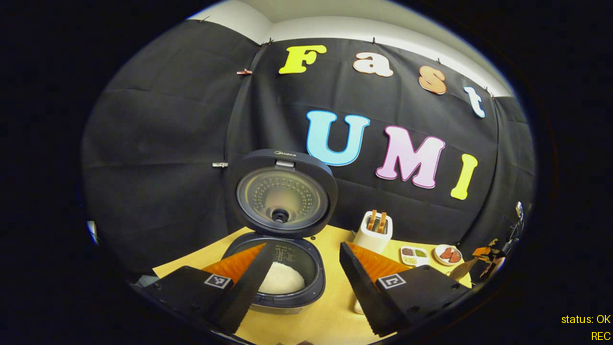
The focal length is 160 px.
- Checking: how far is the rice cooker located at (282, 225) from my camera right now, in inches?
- 14.3 in.
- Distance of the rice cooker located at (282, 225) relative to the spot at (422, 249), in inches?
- Around 27.7 in, point to point.
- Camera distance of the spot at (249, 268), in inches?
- The depth is 3.4 in.
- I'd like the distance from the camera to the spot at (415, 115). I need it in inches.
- Around 22.9 in.
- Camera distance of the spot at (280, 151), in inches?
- 10.3 in or so.
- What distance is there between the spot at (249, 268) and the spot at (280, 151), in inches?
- Approximately 8.4 in.
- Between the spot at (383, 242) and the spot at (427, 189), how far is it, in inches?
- Best guess: 17.4 in.
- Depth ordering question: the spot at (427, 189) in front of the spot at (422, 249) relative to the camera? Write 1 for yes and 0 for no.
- 0
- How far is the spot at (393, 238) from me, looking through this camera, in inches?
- That's 27.1 in.
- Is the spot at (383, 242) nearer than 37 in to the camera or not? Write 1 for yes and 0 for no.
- 1
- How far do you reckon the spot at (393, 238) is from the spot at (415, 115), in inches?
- Looks like 30.0 in.
